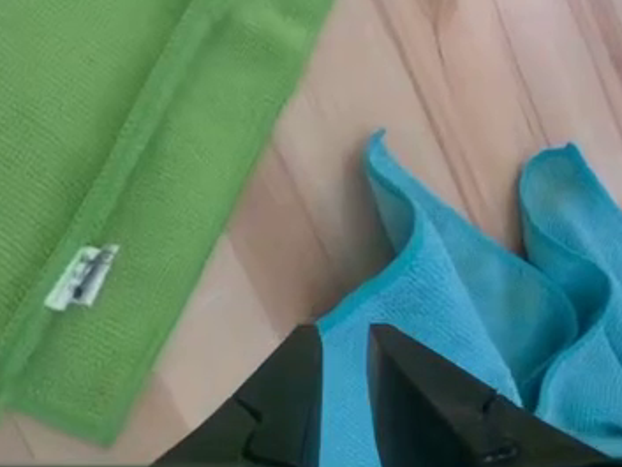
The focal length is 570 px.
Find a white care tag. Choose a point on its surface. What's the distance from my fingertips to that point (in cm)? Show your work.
Where the fingertips would meet: at (341, 343), depth ≈ 10.9 cm
White care tag: at (80, 284), depth ≈ 17.9 cm
Ahead = object depth - fingertip depth = 17.9 - 10.9 = 7.0 cm
Right of the fingertips ≈ -7.5 cm
Down from the fingertips ≈ -0.7 cm
Distance = √(ahead² + right² + down²) = √(7.0² + (-7.5)² + (-0.7)²) = 10.3 cm
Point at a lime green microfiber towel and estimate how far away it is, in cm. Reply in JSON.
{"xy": [9, 85], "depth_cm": 17.3}
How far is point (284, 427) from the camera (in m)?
0.066
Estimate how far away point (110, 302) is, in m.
0.184
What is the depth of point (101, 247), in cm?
18.4
